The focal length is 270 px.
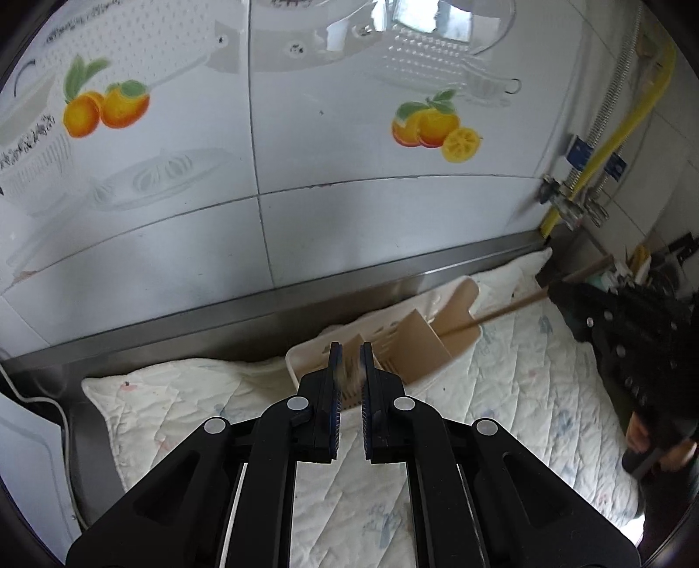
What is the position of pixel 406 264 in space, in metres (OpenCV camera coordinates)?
(0.061, -0.020, 0.303)

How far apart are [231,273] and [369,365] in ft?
0.566

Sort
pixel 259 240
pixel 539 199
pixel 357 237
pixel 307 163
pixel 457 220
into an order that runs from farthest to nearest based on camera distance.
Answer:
1. pixel 539 199
2. pixel 457 220
3. pixel 357 237
4. pixel 259 240
5. pixel 307 163

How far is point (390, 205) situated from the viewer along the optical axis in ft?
0.773

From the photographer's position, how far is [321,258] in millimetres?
257

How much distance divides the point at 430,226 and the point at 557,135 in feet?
0.723

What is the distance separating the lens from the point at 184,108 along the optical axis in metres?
0.107

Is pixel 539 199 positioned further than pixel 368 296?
Yes

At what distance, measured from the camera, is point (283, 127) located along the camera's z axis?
0.480 ft

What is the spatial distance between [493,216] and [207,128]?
0.333 m

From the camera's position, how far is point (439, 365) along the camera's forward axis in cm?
22.3

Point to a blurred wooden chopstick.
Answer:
(350, 376)

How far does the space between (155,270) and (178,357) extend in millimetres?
110

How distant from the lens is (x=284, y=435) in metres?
0.064

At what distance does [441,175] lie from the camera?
22.9 cm

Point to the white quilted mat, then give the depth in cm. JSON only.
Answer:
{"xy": [524, 385], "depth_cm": 32.7}

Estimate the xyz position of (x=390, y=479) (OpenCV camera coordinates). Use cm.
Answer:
(4.3, 22.4, 24.5)

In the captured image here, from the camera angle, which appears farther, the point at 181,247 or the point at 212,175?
the point at 181,247

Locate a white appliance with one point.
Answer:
[26,472]

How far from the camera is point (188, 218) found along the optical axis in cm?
16.5

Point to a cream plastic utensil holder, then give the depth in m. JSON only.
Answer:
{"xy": [420, 354], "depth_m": 0.251}
